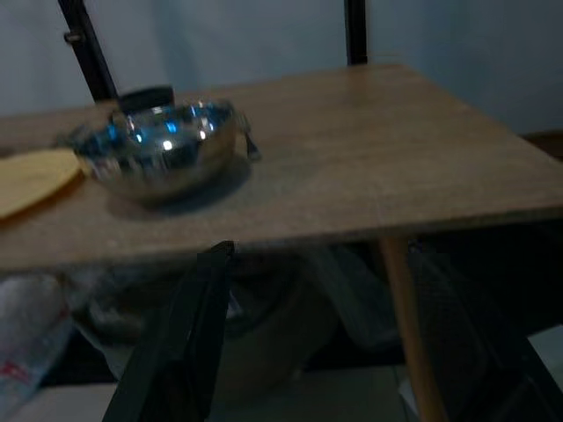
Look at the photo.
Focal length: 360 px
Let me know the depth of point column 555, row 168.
The estimated depth of point column 555, row 168 from the camera is 0.290 meters.
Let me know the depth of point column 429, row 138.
The estimated depth of point column 429, row 138 from the camera is 0.384 meters.
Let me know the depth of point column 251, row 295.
The estimated depth of point column 251, row 295 from the camera is 0.635 meters.
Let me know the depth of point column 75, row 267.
The estimated depth of point column 75, row 267 from the camera is 0.308 meters.
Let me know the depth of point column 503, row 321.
The estimated depth of point column 503, row 321 from the camera is 0.074 meters.
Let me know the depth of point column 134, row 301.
The estimated depth of point column 134, row 301 from the camera is 0.630 meters.
